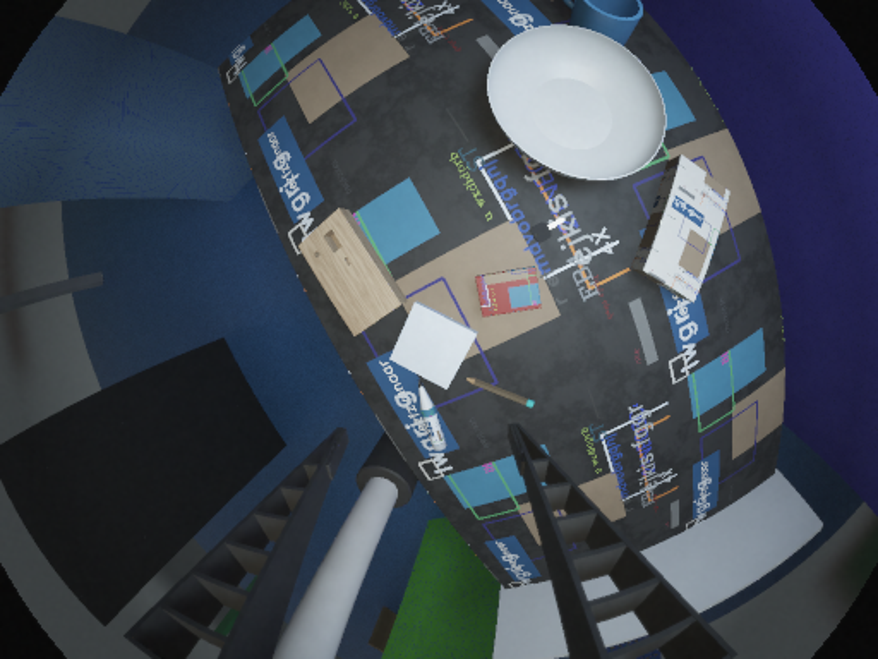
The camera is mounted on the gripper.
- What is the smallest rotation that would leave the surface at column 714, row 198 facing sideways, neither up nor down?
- approx. 90 deg
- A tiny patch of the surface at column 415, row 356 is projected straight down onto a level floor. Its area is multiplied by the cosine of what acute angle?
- approx. 0 deg
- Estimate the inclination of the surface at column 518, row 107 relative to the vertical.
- approx. 62 deg
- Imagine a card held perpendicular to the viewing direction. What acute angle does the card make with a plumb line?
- approx. 71 deg
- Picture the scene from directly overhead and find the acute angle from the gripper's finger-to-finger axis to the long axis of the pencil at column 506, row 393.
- approx. 22 deg
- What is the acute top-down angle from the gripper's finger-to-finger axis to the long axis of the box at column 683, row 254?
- approx. 66 deg
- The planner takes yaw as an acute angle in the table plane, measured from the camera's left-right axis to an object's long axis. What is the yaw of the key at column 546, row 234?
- approx. 32 deg
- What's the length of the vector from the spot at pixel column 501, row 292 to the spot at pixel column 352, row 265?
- approx. 7 inches
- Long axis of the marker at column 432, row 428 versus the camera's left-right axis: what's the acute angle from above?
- approx. 75 deg
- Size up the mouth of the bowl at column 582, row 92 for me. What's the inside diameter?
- approx. 7 inches
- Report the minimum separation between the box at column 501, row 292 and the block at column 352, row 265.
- approx. 3 inches
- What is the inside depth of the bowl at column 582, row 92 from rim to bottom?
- approx. 2 inches
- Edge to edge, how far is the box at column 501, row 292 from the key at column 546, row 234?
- approx. 1 inch
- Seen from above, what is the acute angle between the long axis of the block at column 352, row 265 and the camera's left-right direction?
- approx. 56 deg
